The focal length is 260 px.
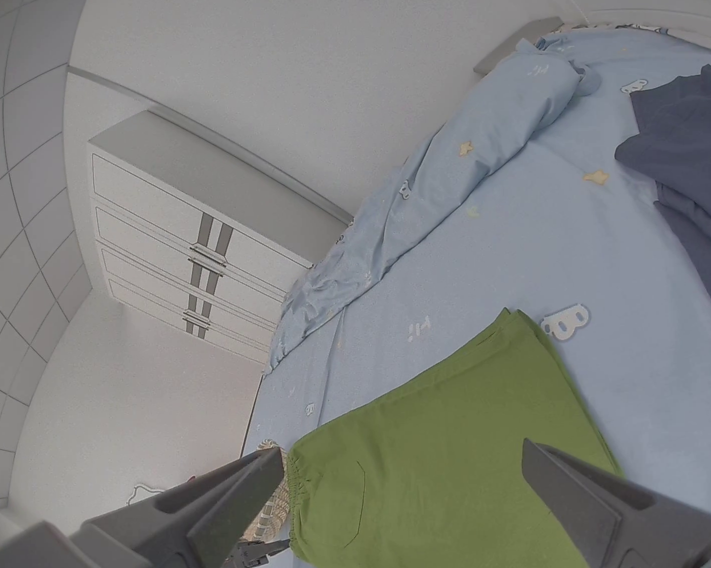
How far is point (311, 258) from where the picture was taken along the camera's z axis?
146.3cm

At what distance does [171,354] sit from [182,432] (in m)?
1.089

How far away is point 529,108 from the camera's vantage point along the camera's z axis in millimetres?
362

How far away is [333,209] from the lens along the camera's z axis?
1.764 metres

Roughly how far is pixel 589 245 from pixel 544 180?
0.155 metres

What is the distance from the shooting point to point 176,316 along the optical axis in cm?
208.3

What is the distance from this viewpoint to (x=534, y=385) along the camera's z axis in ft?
0.629

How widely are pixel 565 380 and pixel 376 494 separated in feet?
0.875

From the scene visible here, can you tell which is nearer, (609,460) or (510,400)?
(609,460)

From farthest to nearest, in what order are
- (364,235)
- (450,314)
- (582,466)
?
(364,235)
(450,314)
(582,466)

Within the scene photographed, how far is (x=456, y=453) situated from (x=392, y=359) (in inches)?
8.51

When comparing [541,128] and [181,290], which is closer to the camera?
[541,128]

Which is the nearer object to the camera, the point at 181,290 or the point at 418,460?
the point at 418,460

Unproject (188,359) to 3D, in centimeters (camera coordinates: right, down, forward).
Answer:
(-175.4, 71.8, 240.7)

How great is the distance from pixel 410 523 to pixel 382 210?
25.92 inches

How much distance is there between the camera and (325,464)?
1.262 ft

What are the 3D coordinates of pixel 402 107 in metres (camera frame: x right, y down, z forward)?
(0.218, -0.940, 1.243)

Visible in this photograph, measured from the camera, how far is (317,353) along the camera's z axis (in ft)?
2.520

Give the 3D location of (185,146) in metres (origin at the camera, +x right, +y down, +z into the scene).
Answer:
(-1.029, -0.842, 1.364)

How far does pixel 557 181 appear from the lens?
29.1 cm

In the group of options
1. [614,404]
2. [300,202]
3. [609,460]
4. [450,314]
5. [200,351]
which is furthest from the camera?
[200,351]

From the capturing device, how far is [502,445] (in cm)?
18.4

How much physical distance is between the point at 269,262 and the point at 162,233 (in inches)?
27.93
